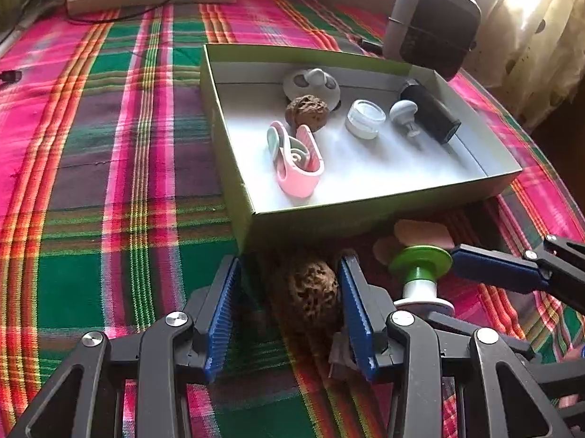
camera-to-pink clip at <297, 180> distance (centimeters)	15
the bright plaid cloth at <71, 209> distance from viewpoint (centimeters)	12
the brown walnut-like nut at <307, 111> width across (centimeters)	3
